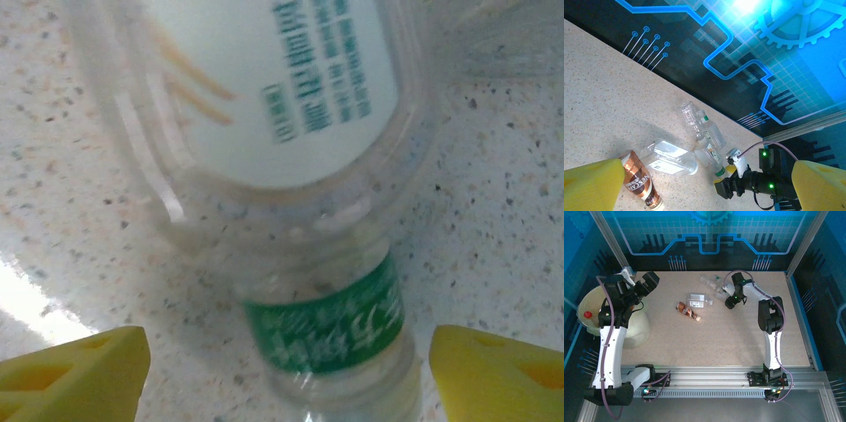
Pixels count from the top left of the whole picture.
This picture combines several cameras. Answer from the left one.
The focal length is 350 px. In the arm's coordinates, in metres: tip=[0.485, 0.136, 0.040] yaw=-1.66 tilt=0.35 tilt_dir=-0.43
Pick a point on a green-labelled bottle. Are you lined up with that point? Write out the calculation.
Green-labelled bottle: at (326, 329)
Where the gripper would land: (288, 342)
Offset right in the image: about 0.004 m
Offset up in the image: about 0.015 m
Image right, in the arm's axes = (cos(yaw), sin(yaw)) = (cos(-1.66), sin(-1.66)) = (-0.089, -0.996)
Image up, in the arm's axes = (-sin(yaw), cos(yaw)) = (0.996, -0.089)
Move = offset right * image right + offset up * image up = 0.004 * (-0.089, -0.996) + 0.015 * (0.996, -0.089) = (0.015, -0.005) m
Target = tip + move = (0.485, 0.136) + (0.015, -0.005) = (0.500, 0.131) m
Length of the move = sqrt(0.015^2 + (-0.005)^2) = 0.016 m
Lined up (within 0.02 m)? 0.016 < 0.02, so yes
